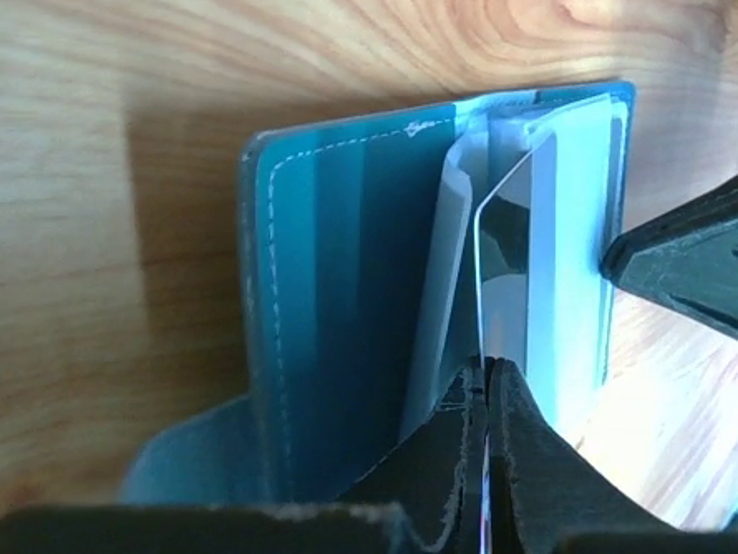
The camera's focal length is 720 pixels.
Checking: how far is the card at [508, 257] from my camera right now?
Its depth is about 15.7 centimeters.
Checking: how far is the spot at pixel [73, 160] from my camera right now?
Its depth is about 10.0 centimeters.
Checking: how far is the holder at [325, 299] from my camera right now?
Its depth is about 12.5 centimeters.
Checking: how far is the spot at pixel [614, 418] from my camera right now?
Its depth is about 28.2 centimeters.
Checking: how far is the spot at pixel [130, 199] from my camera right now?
Its depth is about 10.7 centimeters.
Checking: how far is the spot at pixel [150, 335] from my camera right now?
Its depth is about 11.4 centimeters.
